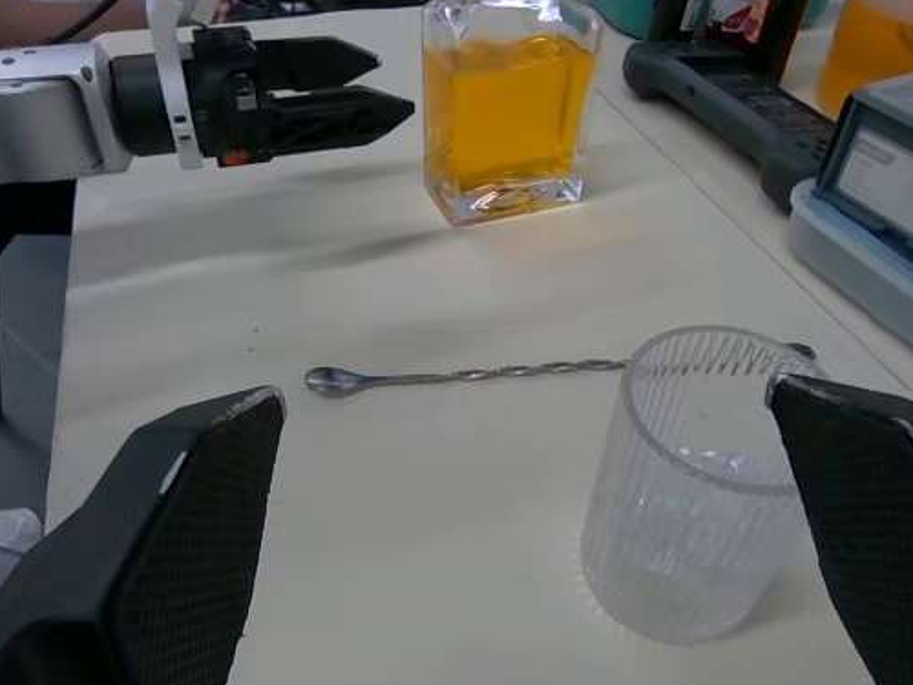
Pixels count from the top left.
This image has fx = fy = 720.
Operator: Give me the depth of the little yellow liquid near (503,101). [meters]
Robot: 0.394 m
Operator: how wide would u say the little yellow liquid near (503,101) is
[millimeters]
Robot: 89 mm
